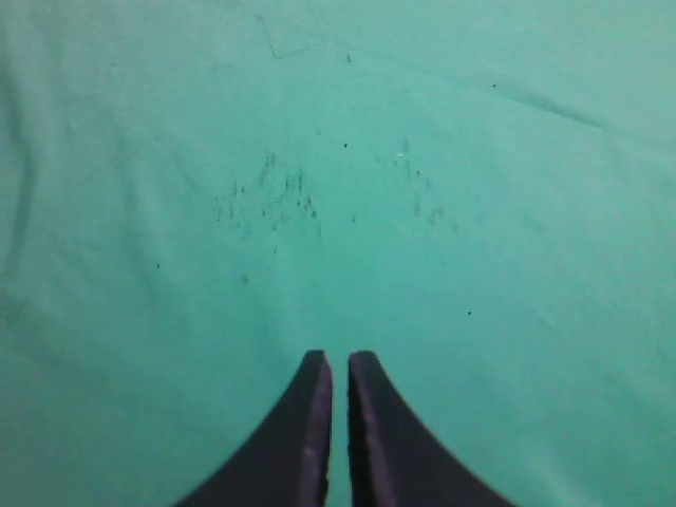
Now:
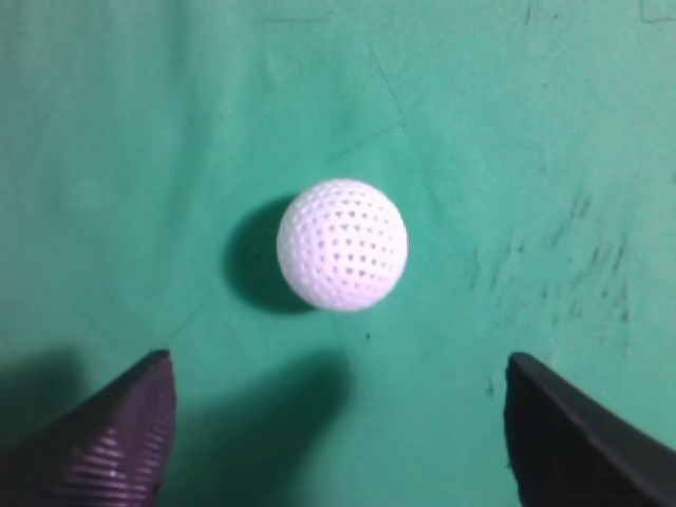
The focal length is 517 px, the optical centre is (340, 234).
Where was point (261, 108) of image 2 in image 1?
[71, 146]
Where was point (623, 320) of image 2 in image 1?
[314, 218]
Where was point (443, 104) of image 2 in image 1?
[180, 121]
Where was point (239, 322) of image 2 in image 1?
[69, 279]
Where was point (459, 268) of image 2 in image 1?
[209, 210]
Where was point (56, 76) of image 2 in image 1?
out of view
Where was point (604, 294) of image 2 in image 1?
[299, 205]
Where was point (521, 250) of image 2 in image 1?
[244, 191]
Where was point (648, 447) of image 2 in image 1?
on the gripper
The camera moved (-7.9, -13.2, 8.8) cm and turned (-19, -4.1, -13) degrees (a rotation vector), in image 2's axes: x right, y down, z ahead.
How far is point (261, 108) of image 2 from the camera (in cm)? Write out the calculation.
Match in image 1: (71, 146)
Lens distortion: small
Without the rotation = (71, 146) rotated by (19, 4.1, 13) degrees = (132, -105)
Shift in y = -105 - 108 = -213 px
Pixels from centre = -105 - 234 = -339 px
Depth = (focal length · move down - pixels from centre · move ahead) / shift = (517 · (-13.2) - (-339) · 8.8) / (-213) = (-6824.4 - (-2983.2)) / (-213) = -3841.2 / (-213) = 18.0 cm
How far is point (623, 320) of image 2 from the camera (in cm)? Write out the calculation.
Match in image 1: (314, 218)
Lens distortion: small
Without the rotation = (314, 218) rotated by (19, 4.1, 13) degrees = (376, 38)
Shift in y = 38 - 320 = -282 px
Pixels from centre = 38 - 234 = -196 px
Depth = (focal length · move down - pixels from centre · move ahead) / shift = (517 · (-13.2) - (-196) · 8.8) / (-282) = (-6824.4 - (-1724.8)) / (-282) = -5099.6 / (-282) = 18.1 cm
